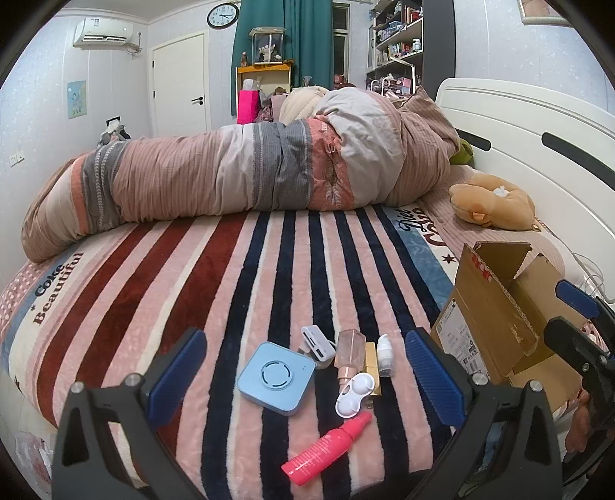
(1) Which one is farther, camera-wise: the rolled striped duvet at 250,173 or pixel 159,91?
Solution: Pixel 159,91
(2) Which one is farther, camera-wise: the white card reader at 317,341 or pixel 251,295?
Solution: Pixel 251,295
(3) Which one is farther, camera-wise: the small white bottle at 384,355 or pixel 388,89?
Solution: Pixel 388,89
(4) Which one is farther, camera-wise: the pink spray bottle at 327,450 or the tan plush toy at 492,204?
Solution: The tan plush toy
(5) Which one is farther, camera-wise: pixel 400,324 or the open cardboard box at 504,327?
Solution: Pixel 400,324
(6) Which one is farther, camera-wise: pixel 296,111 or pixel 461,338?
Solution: Pixel 296,111
